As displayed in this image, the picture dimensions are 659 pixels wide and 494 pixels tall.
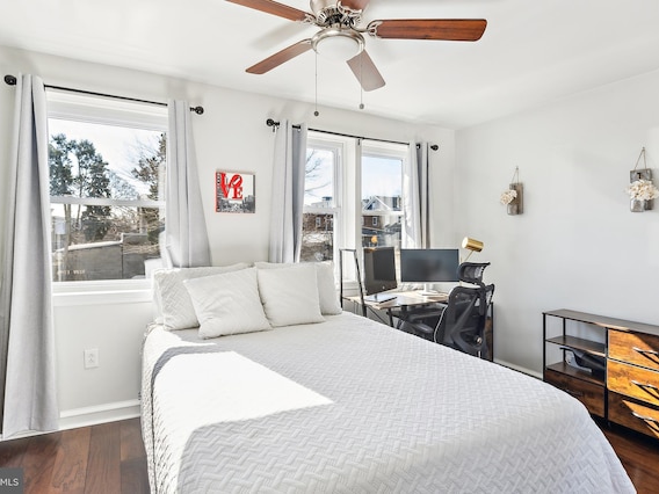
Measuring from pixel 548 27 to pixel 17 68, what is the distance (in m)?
3.18

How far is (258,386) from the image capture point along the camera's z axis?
158 centimetres

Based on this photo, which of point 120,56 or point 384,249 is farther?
point 384,249

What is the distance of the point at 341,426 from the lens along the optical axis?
1.28 meters

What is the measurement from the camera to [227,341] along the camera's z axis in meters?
2.25

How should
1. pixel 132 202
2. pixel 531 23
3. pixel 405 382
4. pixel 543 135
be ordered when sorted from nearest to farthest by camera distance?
pixel 405 382 < pixel 531 23 < pixel 132 202 < pixel 543 135

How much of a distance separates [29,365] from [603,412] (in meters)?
3.75

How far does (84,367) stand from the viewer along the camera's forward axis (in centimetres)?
264

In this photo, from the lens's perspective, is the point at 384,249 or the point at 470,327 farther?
the point at 384,249

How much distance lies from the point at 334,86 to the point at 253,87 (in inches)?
25.1

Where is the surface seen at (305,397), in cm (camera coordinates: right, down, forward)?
(-9, 56, 149)

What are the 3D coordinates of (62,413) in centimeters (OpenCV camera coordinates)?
(-176, 109, 256)

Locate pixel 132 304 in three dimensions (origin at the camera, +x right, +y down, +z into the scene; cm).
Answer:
(-139, 41, 278)

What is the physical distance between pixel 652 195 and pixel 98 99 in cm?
384

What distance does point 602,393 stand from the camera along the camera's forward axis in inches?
110

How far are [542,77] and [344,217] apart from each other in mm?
1912

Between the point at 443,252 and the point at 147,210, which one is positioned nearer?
the point at 147,210

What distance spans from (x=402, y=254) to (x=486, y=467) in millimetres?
2622

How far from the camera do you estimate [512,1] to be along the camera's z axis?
205cm

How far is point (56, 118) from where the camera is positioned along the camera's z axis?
2.66 meters

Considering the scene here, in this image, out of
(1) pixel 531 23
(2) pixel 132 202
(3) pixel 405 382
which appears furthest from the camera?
(2) pixel 132 202

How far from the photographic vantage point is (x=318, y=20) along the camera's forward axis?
5.68ft

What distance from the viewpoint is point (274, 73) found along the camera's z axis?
2.89 meters
